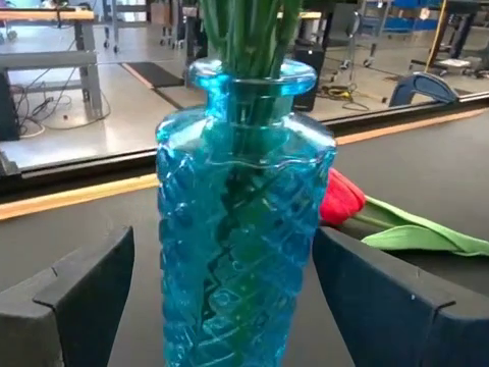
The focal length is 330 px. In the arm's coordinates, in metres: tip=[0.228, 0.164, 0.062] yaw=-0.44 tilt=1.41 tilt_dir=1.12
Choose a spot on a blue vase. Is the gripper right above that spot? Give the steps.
Blue vase: pixel (238, 208)
Going straight down, the gripper lands at: (228, 243)
Error right in the picture ≈ 0.002 m
Error up in the picture ≈ -0.008 m, after correcting for the viewing angle (in raw pixels, the point is above the landing spot)
Picture right, in the arm's axes = (cos(yaw), sin(yaw)) = (cos(-0.44), sin(-0.44)) = (0.905, -0.426)
Picture up, in the arm's axes = (-sin(yaw), cos(yaw)) = (0.426, 0.905)
Move = error right * picture right + error up * picture up = 0.002 * (0.905, -0.426) + (-0.008) * (0.426, 0.905) = (-0.002, -0.008) m
New position = tip + move = (0.228, 0.164) + (-0.002, -0.008) = (0.226, 0.156) m
Length of the move = sqrt((-0.002)^2 + (-0.008)^2) = 0.008 m
Lined up (within 0.02 m)? 0.008 < 0.02, so yes
